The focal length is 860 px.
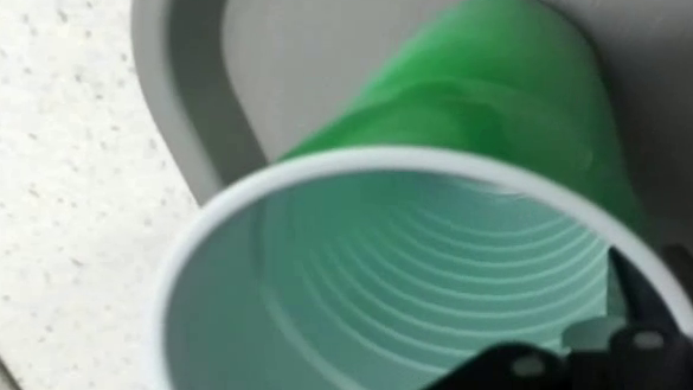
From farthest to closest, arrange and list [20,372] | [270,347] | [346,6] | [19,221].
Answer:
[20,372]
[19,221]
[346,6]
[270,347]

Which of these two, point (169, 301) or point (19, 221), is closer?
point (169, 301)

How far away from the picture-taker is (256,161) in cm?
27.7

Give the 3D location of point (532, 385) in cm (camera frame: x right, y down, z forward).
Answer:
(2.5, 2.5, 11.2)

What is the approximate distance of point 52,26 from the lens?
28.8 cm

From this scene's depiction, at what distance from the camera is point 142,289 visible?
0.325 meters

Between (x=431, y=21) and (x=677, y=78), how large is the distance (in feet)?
0.221

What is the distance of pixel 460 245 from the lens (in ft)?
0.727

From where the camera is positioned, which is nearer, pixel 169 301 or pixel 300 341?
pixel 169 301

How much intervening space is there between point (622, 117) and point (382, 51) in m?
0.071

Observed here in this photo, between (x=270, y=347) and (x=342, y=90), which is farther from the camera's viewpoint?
(x=342, y=90)

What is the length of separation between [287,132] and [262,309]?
0.105 metres

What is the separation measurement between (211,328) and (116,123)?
0.491 ft

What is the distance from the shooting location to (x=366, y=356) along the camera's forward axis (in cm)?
18.9

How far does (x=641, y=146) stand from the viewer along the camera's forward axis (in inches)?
9.14

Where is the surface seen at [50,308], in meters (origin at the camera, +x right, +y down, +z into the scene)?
(-0.107, 0.042, 0.344)

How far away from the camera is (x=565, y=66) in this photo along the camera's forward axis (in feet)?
0.612

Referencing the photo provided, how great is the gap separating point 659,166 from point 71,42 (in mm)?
184

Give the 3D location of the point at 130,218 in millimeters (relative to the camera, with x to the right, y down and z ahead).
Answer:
(-72, 8, 312)

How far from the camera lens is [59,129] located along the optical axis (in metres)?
0.305

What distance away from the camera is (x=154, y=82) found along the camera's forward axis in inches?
10.32

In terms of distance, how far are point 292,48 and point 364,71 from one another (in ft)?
0.073

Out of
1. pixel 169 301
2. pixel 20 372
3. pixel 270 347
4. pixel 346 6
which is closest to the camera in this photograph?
pixel 169 301
